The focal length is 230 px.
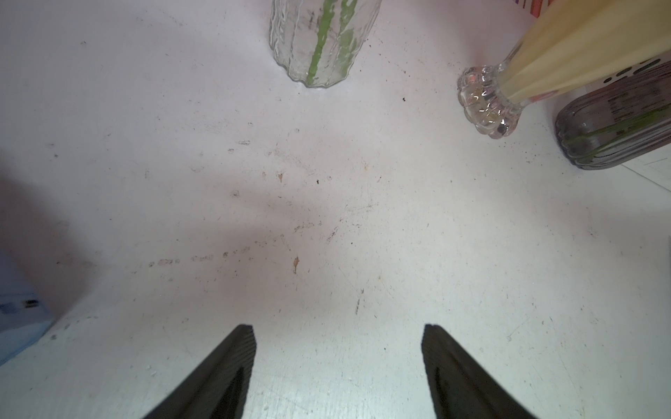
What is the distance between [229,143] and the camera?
0.172m

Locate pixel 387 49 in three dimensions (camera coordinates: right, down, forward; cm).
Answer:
(5.6, -16.0, 25.5)

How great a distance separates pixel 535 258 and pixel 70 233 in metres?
0.396

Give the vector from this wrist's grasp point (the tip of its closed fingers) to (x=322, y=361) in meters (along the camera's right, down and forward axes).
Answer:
(-0.010, 0.049, 0.064)

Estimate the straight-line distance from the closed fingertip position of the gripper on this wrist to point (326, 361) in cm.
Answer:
8.2

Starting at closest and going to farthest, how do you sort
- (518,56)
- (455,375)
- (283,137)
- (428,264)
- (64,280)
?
(455,375) < (64,280) < (283,137) < (428,264) < (518,56)

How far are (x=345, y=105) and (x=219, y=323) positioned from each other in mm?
189

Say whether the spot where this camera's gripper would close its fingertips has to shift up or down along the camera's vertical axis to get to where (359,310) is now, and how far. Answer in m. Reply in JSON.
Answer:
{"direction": "down", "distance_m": 0.023}

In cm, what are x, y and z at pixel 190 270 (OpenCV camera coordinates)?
(-9.0, 3.7, 14.5)

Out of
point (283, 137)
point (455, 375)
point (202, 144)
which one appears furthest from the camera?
point (283, 137)

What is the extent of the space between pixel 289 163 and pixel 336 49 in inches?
3.49

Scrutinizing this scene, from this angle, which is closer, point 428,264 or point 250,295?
point 250,295

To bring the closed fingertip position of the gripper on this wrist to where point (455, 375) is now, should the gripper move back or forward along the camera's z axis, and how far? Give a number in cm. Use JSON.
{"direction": "back", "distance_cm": 2.4}

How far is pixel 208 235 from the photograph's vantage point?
153 mm

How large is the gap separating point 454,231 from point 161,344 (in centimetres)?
23.9

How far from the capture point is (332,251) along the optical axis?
0.181 metres

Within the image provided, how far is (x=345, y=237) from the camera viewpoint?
0.614ft

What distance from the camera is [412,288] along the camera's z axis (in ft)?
0.649

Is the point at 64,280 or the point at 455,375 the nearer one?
the point at 455,375

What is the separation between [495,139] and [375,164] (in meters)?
0.181

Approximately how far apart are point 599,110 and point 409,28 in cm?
27.9

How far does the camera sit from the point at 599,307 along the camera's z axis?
0.932 ft

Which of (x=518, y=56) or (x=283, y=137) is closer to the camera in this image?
(x=283, y=137)

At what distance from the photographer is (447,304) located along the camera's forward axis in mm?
206

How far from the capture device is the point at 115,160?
0.475ft

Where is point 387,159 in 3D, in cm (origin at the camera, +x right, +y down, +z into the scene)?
(4.8, -4.1, 21.9)

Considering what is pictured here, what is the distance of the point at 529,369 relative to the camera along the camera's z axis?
0.730 feet
